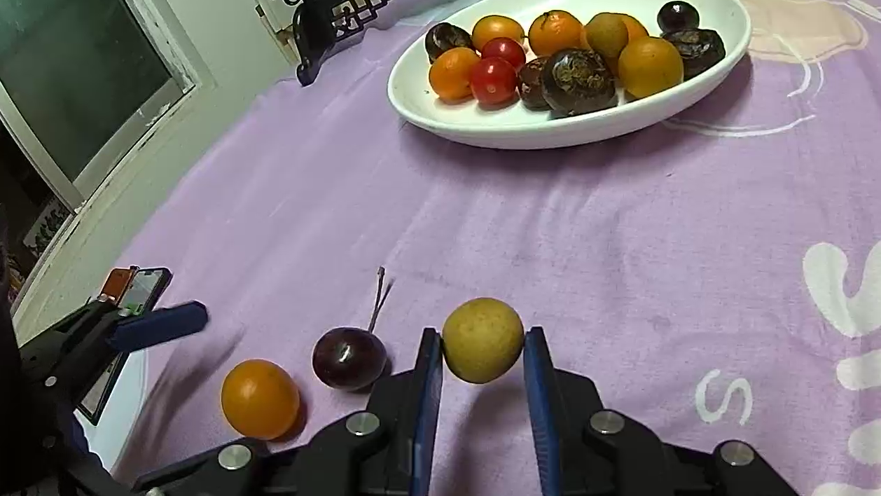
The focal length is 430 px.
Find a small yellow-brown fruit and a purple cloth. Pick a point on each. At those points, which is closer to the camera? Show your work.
Small yellow-brown fruit: at (482, 340), depth ≈ 11.7 cm
Purple cloth: at (632, 231), depth ≈ 17.9 cm
Comparison: 11.7 < 17.9
Closer: small yellow-brown fruit
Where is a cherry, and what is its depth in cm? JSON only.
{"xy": [349, 359], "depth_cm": 15.8}
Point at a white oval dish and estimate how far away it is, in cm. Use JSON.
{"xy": [716, 7], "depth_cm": 24.5}
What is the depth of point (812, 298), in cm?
12.7
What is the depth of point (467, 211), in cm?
22.2
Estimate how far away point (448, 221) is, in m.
0.222
